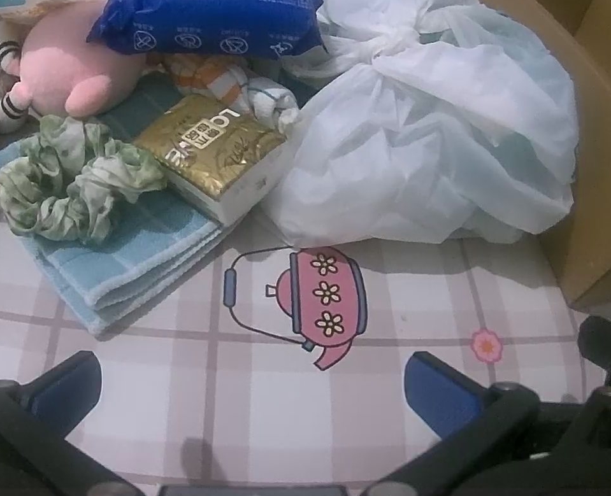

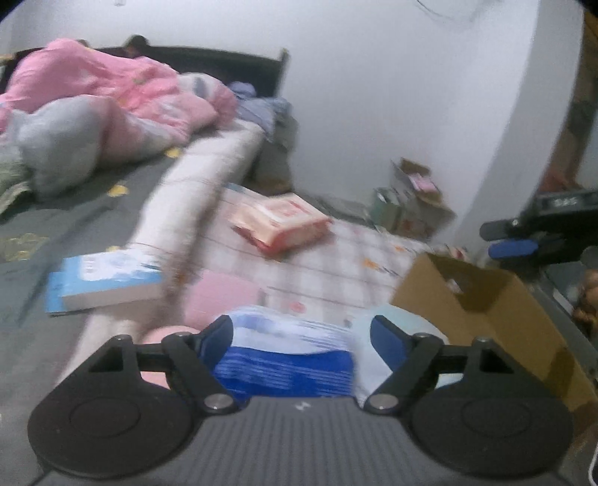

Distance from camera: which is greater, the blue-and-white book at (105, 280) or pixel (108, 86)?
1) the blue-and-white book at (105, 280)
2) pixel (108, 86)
2) pixel (108, 86)
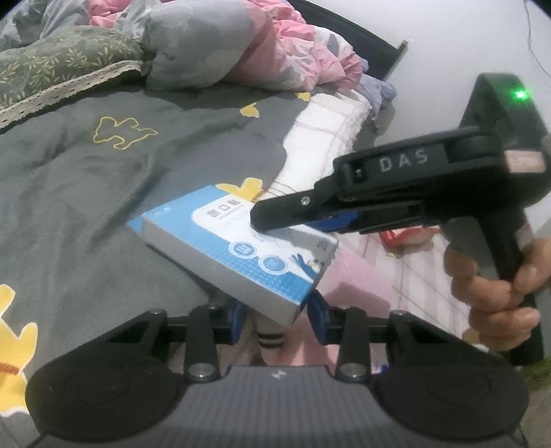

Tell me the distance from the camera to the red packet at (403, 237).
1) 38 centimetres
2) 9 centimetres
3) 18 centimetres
1) 38 centimetres
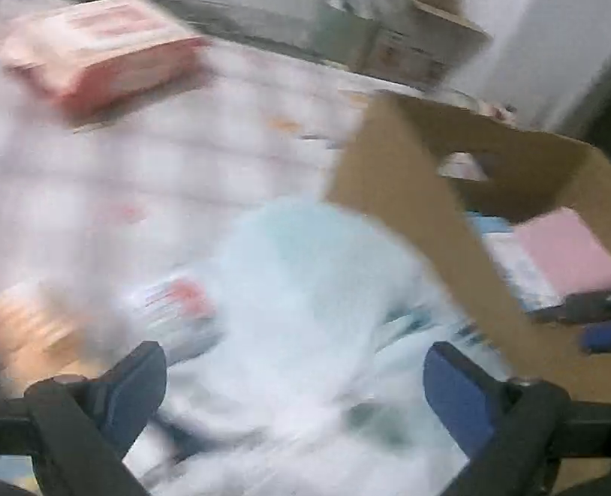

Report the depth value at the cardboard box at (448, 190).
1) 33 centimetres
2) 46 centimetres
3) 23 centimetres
1) 33 centimetres
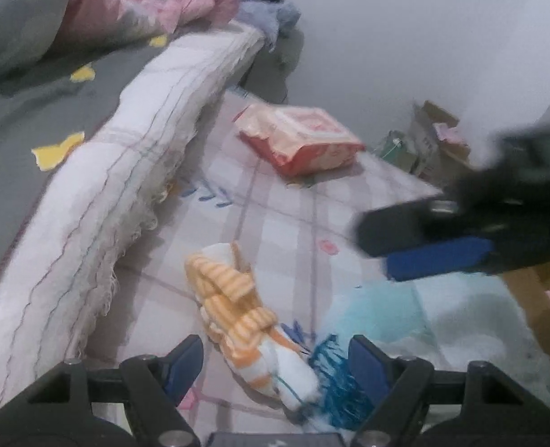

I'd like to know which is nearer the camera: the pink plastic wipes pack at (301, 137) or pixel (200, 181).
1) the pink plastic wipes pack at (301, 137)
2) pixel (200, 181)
2) pixel (200, 181)
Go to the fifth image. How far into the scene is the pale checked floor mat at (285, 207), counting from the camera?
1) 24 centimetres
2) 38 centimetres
2) 38 centimetres
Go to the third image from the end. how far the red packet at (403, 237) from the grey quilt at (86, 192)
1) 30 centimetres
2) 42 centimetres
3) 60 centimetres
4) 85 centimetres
2) 42 centimetres
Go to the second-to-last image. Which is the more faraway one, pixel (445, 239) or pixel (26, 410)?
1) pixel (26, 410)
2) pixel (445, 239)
2) pixel (445, 239)
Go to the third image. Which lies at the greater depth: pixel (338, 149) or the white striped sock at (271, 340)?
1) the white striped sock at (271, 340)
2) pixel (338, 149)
2) pixel (338, 149)
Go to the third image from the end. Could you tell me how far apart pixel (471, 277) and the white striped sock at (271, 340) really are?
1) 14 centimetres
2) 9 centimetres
1) 14 centimetres
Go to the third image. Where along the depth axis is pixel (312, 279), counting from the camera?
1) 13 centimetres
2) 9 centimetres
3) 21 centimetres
1) 13 centimetres
